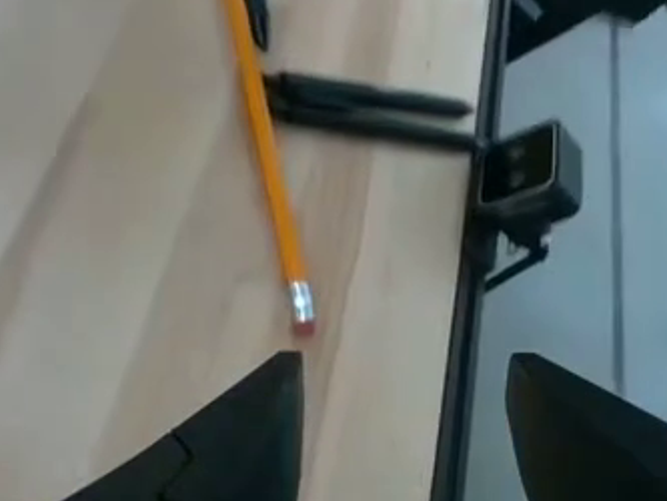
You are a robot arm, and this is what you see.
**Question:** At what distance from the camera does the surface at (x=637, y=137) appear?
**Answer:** ~106.2 inches

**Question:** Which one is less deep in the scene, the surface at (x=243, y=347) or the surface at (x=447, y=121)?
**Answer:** The surface at (x=243, y=347)

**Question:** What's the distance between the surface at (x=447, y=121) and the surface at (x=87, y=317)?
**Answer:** ~9.0 inches

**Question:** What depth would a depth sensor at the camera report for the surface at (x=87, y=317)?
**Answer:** ~7.9 inches

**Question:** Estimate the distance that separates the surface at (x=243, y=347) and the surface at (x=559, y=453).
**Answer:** ~6.5 inches

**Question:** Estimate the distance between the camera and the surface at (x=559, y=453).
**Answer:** ~3.3 inches

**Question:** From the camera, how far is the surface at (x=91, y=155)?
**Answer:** ~8.5 inches

